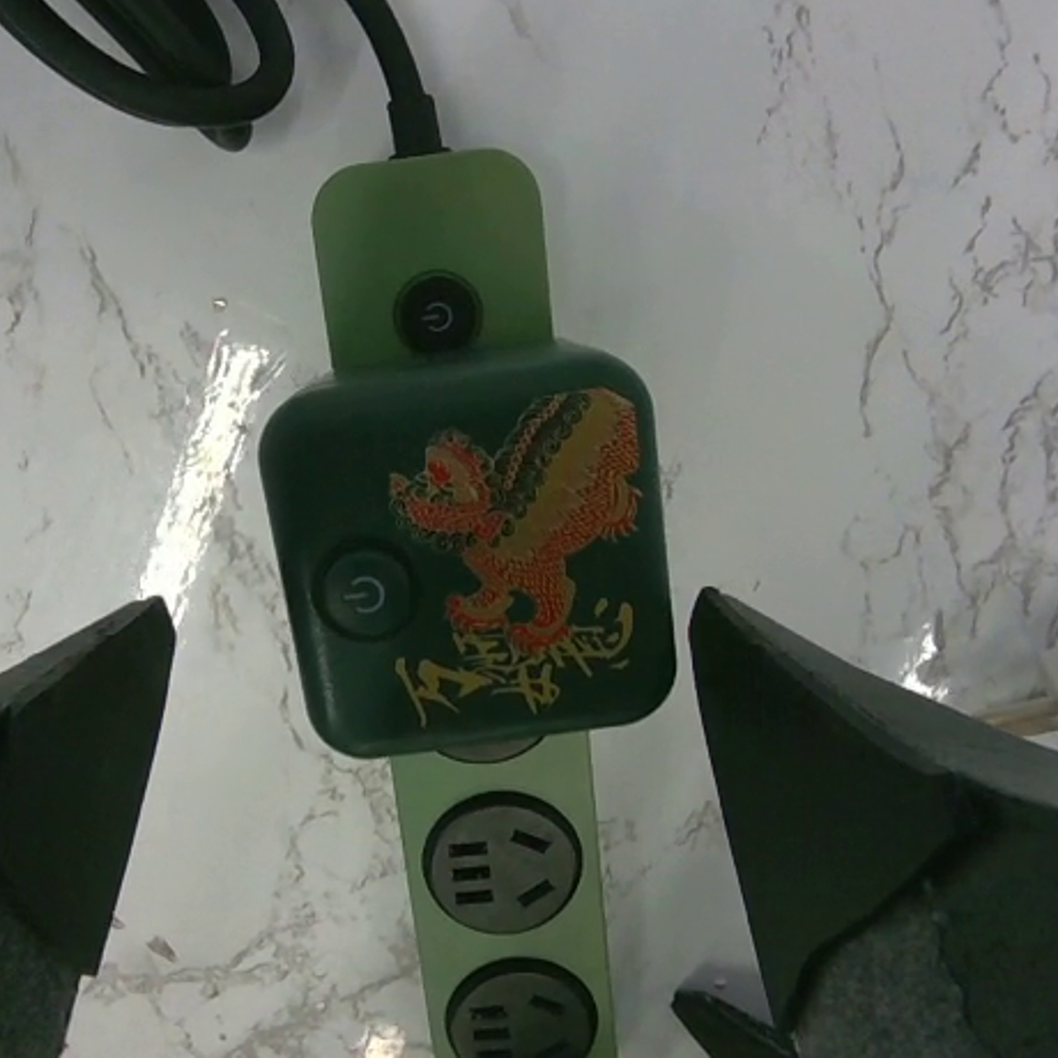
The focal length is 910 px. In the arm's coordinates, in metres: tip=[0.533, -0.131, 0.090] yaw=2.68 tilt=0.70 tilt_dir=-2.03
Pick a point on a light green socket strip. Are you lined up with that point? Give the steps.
Light green socket strip: at (518, 875)
Where the gripper would land if it went straight down: (429, 622)
Gap right in the picture: about 0.020 m
Gap up in the picture: about -0.075 m
Picture right, in the arm's axes = (cos(yaw), sin(yaw)) = (cos(2.68), sin(2.68)) = (-0.895, 0.445)
Picture up, in the arm's axes = (-sin(yaw), cos(yaw)) = (-0.445, -0.895)
Move = gap right * picture right + gap up * picture up = 0.020 * (-0.895, 0.445) + (-0.075) * (-0.445, -0.895) = (0.015, 0.076) m
Target = tip + move = (0.533, -0.131) + (0.015, 0.076) = (0.548, -0.055) m
Distance to move = sqrt(0.015^2 + 0.076^2) = 0.077 m
Lined up (within 0.02 m)? 0.077 >= 0.02, so no
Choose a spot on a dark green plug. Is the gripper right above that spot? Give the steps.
Dark green plug: at (472, 548)
Where the gripper would land if it went straight down: (429, 622)
Gap right in the picture: about 0.006 m
Gap up in the picture: about 0.017 m
Picture right, in the arm's axes = (cos(yaw), sin(yaw)) = (cos(2.68), sin(2.68)) = (-0.895, 0.445)
Picture up, in the arm's axes = (-sin(yaw), cos(yaw)) = (-0.445, -0.895)
Move = gap right * picture right + gap up * picture up = 0.006 * (-0.895, 0.445) + 0.017 * (-0.445, -0.895) = (-0.013, -0.013) m
Target = tip + move = (0.533, -0.131) + (-0.013, -0.013) = (0.520, -0.144) m
Distance to move = sqrt((-0.013)^2 + (-0.013)^2) = 0.018 m
Lined up (within 0.02 m)? 0.018 < 0.02, so yes
